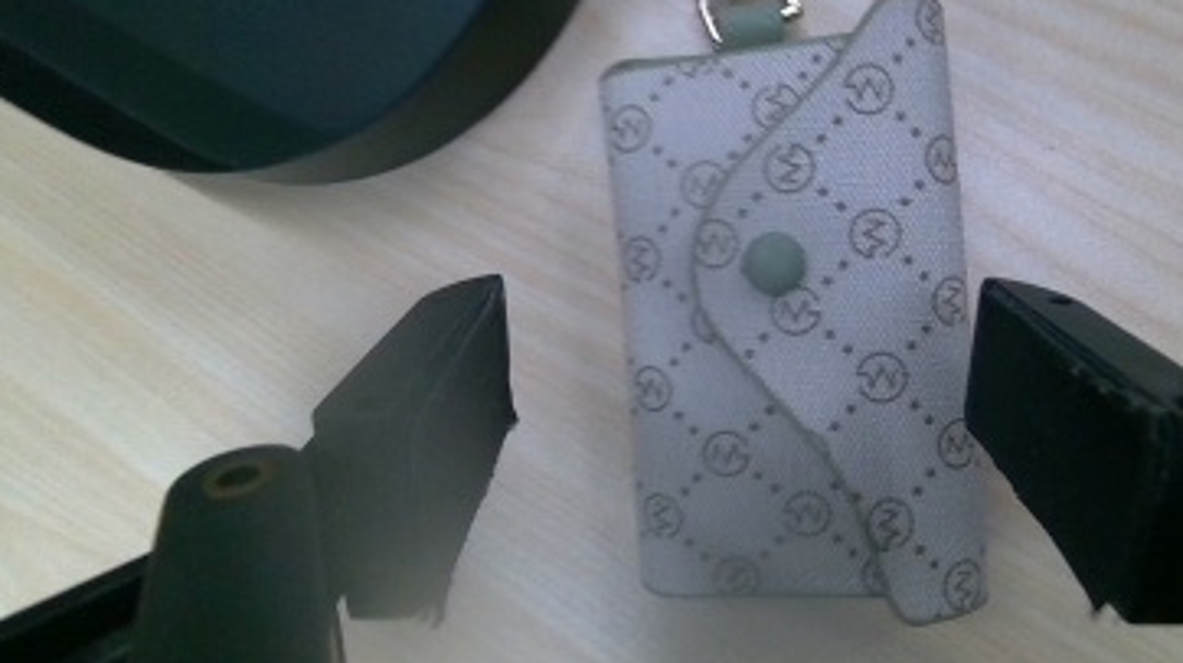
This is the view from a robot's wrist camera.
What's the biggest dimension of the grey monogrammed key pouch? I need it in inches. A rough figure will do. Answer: 4
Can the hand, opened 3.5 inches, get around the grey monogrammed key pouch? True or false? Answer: True
